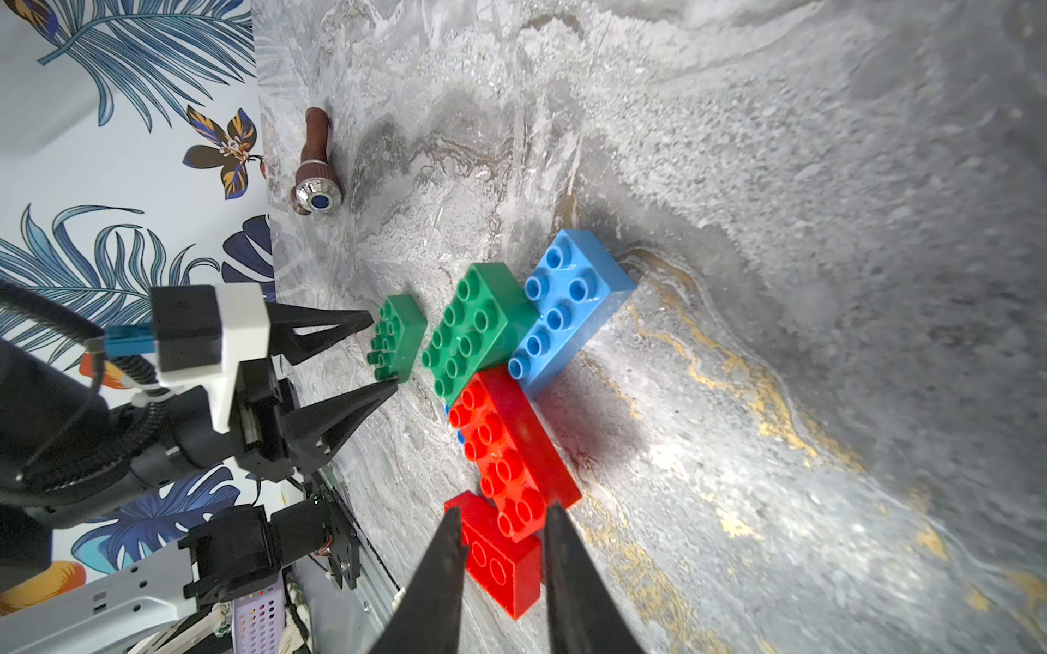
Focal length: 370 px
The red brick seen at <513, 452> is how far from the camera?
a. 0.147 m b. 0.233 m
a
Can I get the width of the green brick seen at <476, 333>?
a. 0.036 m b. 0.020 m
a
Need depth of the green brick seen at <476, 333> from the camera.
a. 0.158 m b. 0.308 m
a
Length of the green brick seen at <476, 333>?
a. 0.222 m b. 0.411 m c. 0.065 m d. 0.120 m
c
